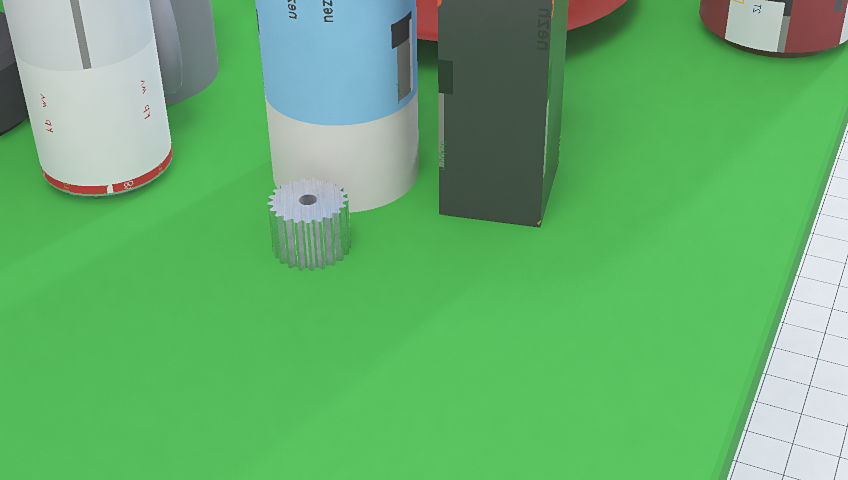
### depth of the point at [270, 197]
(Unit: cm)
46.5 centimeters from the camera.

### Which one is less deep in the scene, the point at [423, 79] or the point at [510, 50]?
That's the point at [510, 50].

### How far is it from the point at [417, 2] over to the gear at [309, 224]? (Unit: cm)
Straight line: 21.9 centimeters.

### distance from camera to the gear at [309, 224]? (Unit: cm)
45.2 centimeters from the camera.

### Out of the point at [417, 2] and the point at [763, 293], which one is the farther away?
I'd go with the point at [417, 2].

### Measure the point at [380, 319] to the point at [306, 119], straight line. (Unit: cm)
8.4 centimeters or so.

